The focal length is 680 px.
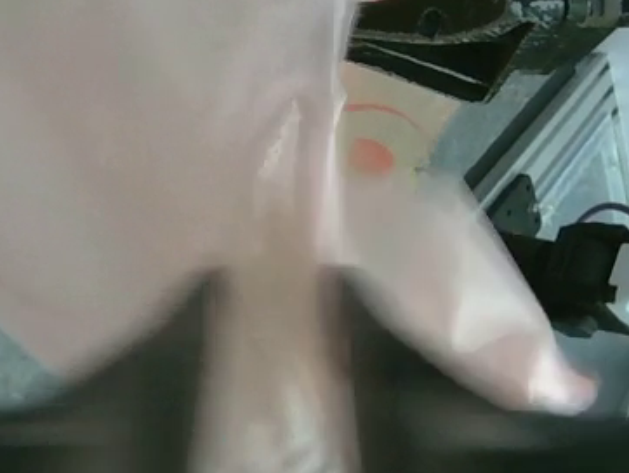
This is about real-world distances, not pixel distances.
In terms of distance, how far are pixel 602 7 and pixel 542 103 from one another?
579 mm

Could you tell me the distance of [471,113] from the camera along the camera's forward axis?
0.61 meters

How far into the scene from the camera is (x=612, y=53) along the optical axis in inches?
30.24

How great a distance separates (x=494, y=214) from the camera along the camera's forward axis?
2.110 ft

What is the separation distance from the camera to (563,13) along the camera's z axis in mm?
155

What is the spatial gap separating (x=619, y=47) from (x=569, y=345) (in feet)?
1.09

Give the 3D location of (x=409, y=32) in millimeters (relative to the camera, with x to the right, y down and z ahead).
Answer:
(27, -59, 194)

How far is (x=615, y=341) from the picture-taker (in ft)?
2.75

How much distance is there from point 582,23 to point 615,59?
690 millimetres

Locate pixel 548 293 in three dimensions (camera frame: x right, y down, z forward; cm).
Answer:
(18.7, 4.5, 55.9)

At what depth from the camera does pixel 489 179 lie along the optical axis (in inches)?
25.35

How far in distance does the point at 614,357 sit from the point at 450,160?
0.40m

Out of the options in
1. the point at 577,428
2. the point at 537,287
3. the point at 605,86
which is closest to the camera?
the point at 577,428

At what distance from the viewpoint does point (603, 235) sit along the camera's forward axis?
54.6cm

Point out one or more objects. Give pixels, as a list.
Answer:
- plastic bag (63, 39)

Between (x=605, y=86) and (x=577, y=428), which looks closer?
(x=577, y=428)

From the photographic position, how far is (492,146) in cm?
64.1
